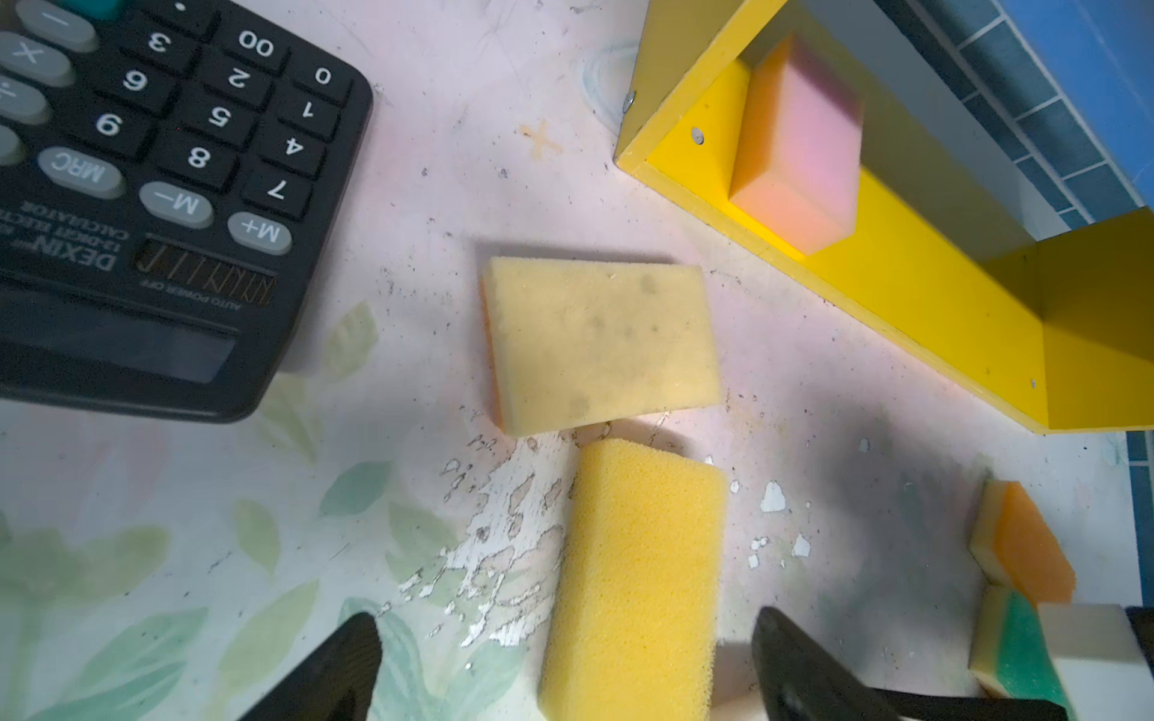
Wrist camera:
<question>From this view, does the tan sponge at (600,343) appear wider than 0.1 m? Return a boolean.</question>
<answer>False</answer>
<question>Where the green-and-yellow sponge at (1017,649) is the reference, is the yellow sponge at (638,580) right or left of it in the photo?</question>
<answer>Left.</answer>
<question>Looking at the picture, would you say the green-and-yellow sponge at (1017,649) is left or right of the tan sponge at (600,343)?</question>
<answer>Right.</answer>
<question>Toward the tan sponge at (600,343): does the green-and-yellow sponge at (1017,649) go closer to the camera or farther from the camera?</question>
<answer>Closer.</answer>
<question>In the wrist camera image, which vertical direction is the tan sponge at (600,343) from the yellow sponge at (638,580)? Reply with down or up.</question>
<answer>Up.</answer>
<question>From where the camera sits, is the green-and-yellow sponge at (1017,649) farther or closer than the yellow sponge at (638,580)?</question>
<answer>Farther.</answer>
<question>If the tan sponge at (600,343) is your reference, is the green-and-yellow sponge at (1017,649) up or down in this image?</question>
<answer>Down.</answer>
